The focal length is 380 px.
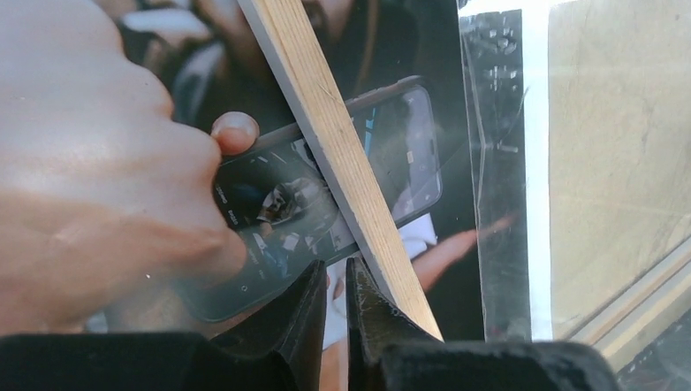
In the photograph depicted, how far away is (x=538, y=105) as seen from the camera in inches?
8.31

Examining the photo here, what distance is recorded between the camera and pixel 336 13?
0.506 feet

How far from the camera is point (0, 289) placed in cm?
14.0

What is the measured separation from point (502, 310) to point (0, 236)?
26.4 cm

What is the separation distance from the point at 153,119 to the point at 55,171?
37 mm

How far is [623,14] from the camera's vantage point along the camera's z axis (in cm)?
21.9

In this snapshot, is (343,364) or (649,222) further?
(649,222)

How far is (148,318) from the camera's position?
6.43 inches

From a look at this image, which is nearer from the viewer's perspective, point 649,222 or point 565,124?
point 565,124

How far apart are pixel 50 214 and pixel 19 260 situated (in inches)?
0.80

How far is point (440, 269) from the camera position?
8.64 inches

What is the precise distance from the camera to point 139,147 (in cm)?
14.3

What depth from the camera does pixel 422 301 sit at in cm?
19.3

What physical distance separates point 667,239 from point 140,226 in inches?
15.68

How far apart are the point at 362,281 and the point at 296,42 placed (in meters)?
0.084

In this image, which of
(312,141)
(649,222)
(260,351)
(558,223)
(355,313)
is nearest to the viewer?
(260,351)

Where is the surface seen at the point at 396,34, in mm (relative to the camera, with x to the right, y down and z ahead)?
(22, -71, 166)

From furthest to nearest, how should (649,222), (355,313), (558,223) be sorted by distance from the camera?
(649,222)
(558,223)
(355,313)

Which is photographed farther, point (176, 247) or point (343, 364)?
point (343, 364)

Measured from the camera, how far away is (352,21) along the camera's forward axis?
0.517 feet

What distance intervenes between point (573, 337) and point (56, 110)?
14.43 inches

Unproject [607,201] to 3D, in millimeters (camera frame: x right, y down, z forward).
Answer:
(191, 4, 268)

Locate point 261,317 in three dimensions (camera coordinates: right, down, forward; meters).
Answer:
(-0.019, 0.028, 0.087)
